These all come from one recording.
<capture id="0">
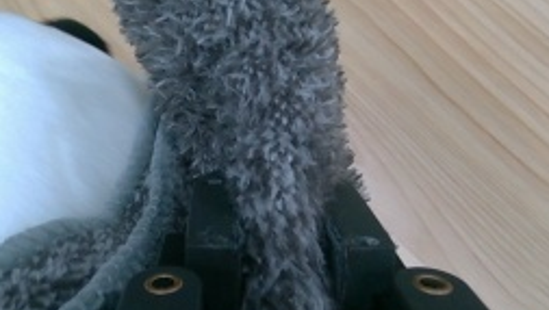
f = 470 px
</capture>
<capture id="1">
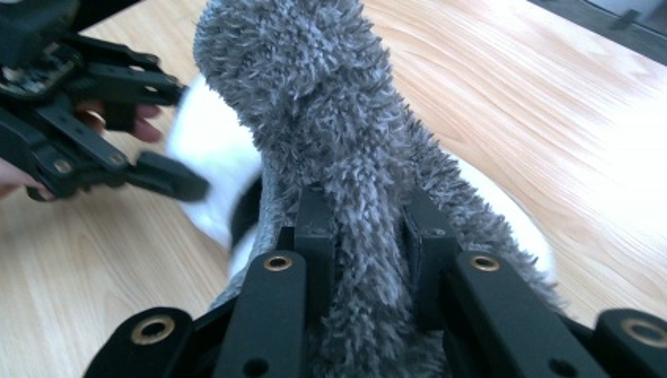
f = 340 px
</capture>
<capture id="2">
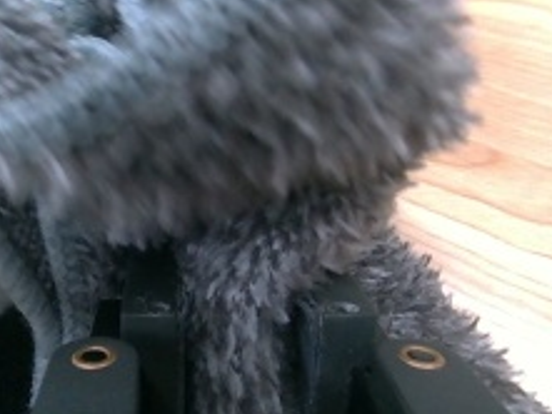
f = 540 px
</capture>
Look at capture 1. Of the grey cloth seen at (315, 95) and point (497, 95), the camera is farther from point (497, 95).
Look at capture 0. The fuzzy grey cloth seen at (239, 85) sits 3.6 in from the camera.
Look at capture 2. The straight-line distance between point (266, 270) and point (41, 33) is 1.9 in.
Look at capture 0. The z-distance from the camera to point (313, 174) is 3.5 in.
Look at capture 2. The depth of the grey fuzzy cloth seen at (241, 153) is 3.2 in.
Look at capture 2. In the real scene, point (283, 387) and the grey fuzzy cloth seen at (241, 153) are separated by 1.4 in, point to point.
